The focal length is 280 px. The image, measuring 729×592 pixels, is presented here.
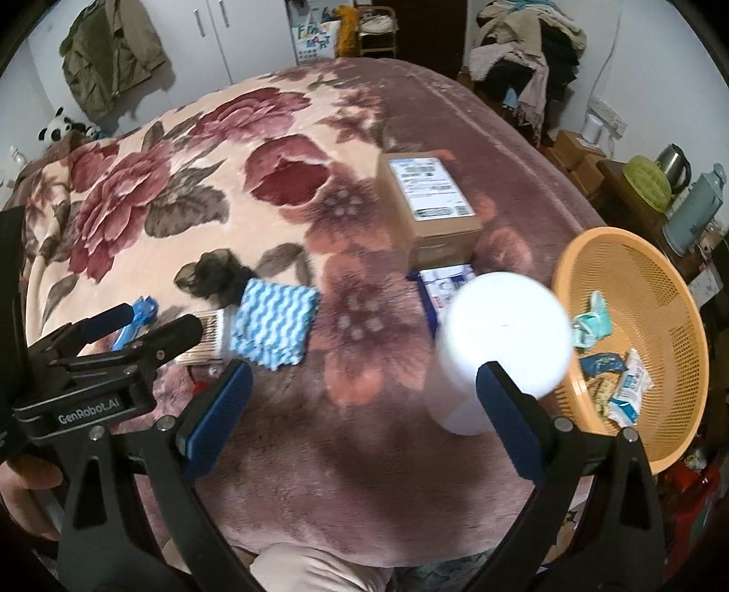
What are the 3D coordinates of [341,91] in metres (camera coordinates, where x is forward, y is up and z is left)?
(0.631, 0.548, 0.051)

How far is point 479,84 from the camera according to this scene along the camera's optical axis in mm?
1124

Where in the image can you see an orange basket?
(661,291)

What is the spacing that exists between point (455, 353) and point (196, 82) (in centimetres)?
180.0

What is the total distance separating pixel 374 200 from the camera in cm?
43.1

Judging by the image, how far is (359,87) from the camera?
24.46 inches

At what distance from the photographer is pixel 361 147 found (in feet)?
1.60

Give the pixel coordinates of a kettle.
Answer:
(677, 165)

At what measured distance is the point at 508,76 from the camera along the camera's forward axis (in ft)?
3.19

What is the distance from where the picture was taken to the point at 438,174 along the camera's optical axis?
13.85 inches

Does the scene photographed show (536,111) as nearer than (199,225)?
No

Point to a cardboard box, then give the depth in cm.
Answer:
[428,210], 31.2 cm

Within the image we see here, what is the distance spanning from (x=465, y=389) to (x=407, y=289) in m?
0.19

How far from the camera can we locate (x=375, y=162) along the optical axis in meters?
0.47

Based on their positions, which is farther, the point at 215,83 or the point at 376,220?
the point at 215,83

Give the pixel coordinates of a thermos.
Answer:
(694, 208)

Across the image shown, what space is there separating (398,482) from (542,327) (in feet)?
0.64

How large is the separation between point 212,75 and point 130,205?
1.14 meters

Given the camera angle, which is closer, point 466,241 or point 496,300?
point 496,300

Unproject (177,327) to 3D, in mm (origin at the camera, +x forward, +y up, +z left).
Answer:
(131, -21, 101)

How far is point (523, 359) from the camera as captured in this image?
0.15 metres

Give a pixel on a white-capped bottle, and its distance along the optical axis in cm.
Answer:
[506, 336], 15.8 cm
